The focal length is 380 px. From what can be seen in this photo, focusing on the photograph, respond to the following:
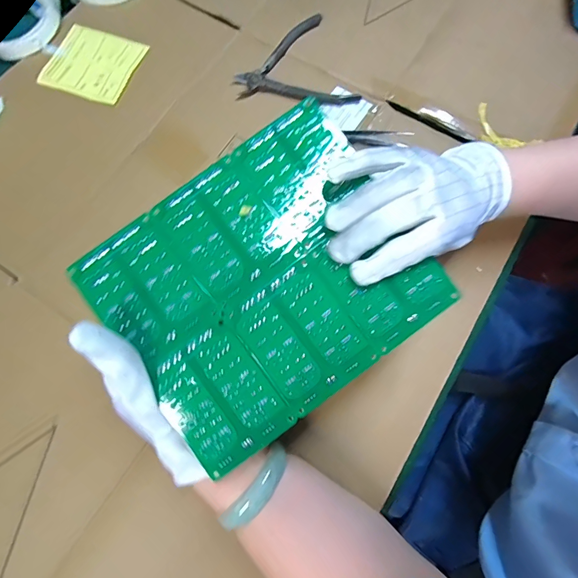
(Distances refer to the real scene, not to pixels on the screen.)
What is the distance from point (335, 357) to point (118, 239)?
171 millimetres

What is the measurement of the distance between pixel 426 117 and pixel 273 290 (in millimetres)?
317

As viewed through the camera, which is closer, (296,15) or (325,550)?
(325,550)

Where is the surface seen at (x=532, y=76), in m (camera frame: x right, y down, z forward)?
(0.312, -0.272, 0.482)

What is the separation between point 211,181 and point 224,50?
1.012 feet

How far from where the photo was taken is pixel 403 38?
487mm

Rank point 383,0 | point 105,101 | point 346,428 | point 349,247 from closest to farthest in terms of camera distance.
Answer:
point 349,247 → point 346,428 → point 105,101 → point 383,0

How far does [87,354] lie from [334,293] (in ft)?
0.522

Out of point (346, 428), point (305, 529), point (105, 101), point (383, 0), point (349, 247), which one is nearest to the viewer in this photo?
point (349, 247)

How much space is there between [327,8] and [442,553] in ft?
2.280

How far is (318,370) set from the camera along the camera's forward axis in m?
0.256

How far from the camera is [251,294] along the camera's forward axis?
25.8 centimetres

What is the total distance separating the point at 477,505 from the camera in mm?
414

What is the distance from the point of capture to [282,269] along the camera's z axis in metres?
0.259

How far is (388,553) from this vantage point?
283mm

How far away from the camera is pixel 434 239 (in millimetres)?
246

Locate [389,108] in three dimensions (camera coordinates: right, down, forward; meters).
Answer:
(0.119, -0.213, 0.444)

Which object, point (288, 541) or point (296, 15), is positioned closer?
point (288, 541)

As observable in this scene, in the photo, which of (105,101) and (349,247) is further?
(105,101)

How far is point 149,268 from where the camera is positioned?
26.0cm

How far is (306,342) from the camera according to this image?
257 mm

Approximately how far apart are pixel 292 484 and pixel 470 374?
0.936 ft

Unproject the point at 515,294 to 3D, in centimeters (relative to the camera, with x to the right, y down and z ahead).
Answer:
(29.9, 0.7, 49.6)
